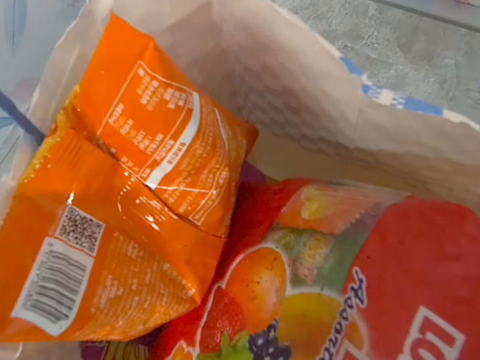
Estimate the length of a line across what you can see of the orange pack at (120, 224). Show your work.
Physical size ≈ 7.7 cm
Edge pixels: (23, 174), (214, 273)
Size in pixels = √((214 − 23)² + (273 − 174)²) = 215 px
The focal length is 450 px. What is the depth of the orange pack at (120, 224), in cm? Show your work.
Depth = focal length × physical size ÷ size in pixels = 450 × 7.7 ÷ 215 = 16.1 cm
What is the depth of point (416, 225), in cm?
14.0
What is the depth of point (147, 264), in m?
0.169
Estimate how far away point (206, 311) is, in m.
0.175
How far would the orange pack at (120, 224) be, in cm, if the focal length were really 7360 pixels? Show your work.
Depth = focal length × physical size ÷ size in pixels = 7360 × 7.7 ÷ 215 = 263.6 cm
